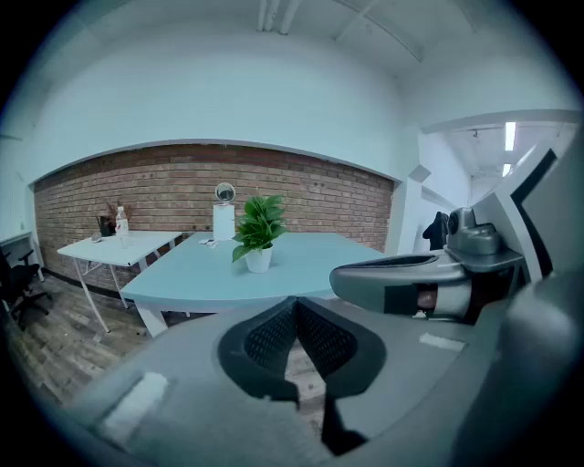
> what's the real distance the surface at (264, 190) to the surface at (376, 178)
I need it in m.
They're about 1.226 m apart.
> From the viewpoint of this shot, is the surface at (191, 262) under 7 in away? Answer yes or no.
no
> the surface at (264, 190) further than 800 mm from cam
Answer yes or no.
yes
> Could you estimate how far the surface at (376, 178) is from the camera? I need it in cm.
Approximately 134.8 cm.
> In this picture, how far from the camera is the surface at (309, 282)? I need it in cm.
Close to 43.0 cm.
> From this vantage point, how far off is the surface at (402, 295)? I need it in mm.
The depth is 62 mm.
